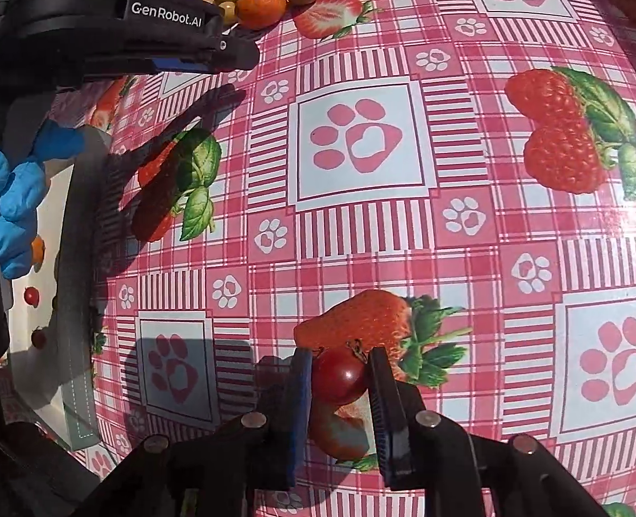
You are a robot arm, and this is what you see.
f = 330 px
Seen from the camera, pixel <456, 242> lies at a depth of 5.1 inches.
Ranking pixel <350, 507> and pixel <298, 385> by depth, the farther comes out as pixel <350, 507>.
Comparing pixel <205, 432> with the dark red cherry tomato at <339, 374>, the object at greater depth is pixel <205, 432>.
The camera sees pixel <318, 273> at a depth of 5.9 inches.
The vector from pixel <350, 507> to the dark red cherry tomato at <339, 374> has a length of 3.3 inches.
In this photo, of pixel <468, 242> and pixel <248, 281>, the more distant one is pixel <248, 281>.
